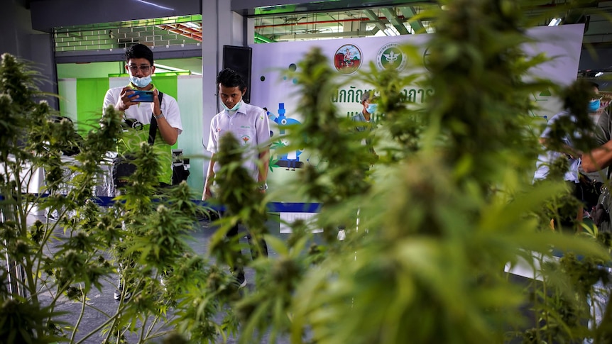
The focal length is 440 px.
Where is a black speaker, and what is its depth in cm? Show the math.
Position in the image: (239, 64)
Opposite edges: (233, 45), (250, 102)
Size in pixels = √((250 − 233)² + (102 − 45)²) = 59 px
Actual size ≈ 58.3 cm
Distance = focal length × actual size ÷ size in pixels = 440 × 58.3 ÷ 59 = 434.8 cm
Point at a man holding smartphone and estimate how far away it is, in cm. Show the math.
Position in the image: (143, 120)
Opposite edges: (128, 297), (145, 46)
Size in pixels = √((145 − 128)² + (297 − 46)²) = 252 px
Actual size ≈ 160.0 cm
Distance = focal length × actual size ÷ size in pixels = 440 × 160.0 ÷ 252 = 279.4 cm
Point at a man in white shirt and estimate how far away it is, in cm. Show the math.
Position in the image: (246, 134)
Opposite edges: (236, 72), (244, 285)
Size in pixels = √((244 − 236)² + (285 − 72)²) = 213 px
Actual size ≈ 142.2 cm
Distance = focal length × actual size ÷ size in pixels = 440 × 142.2 ÷ 213 = 293.7 cm
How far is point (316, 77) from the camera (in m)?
1.065
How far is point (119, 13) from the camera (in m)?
4.811
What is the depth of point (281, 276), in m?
1.026
